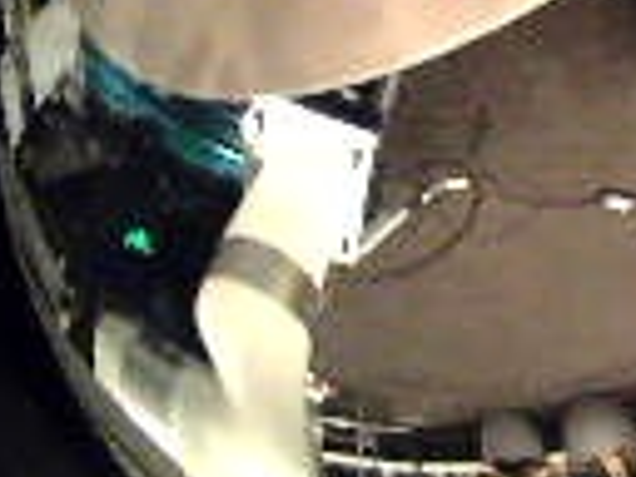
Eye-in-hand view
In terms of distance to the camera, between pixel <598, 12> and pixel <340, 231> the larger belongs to pixel <598, 12>.
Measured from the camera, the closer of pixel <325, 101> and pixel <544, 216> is pixel <325, 101>.
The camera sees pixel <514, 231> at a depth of 132.7 centimeters.
